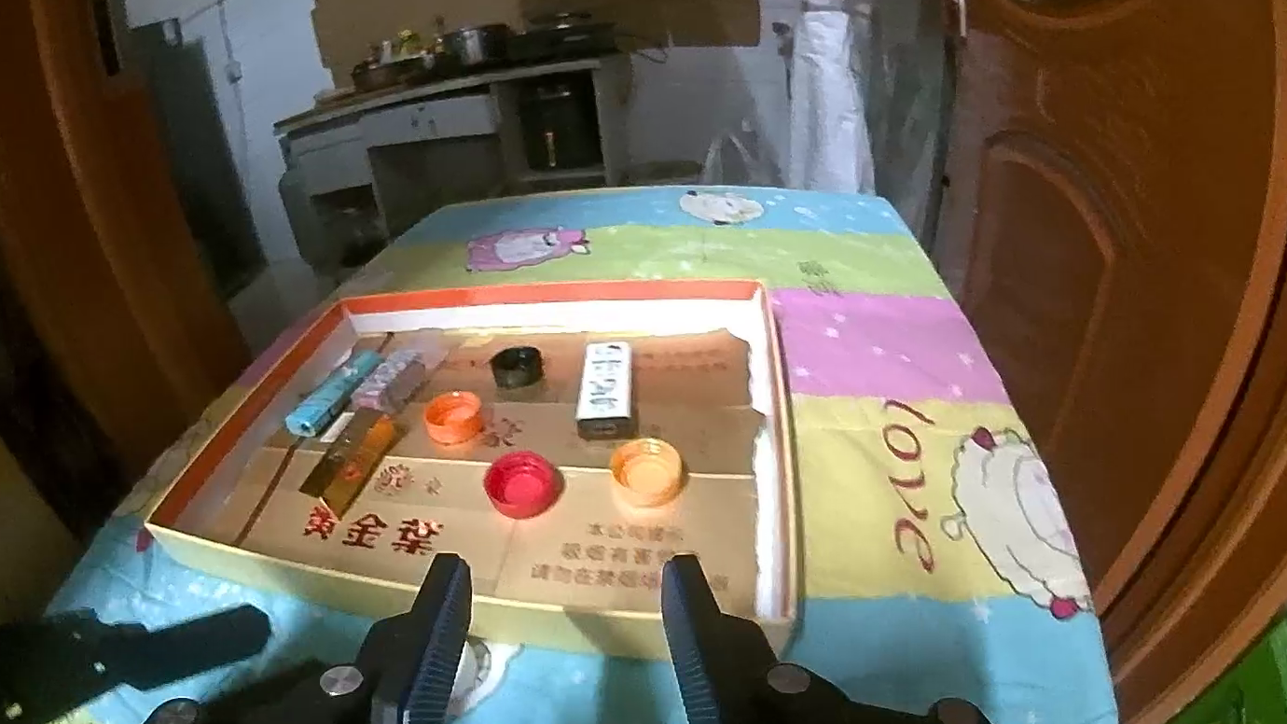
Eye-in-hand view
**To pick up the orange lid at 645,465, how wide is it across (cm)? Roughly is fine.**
3 centimeters

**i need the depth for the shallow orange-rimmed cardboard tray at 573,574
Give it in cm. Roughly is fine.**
22 centimeters

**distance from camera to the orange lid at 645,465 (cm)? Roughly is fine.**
25 centimeters

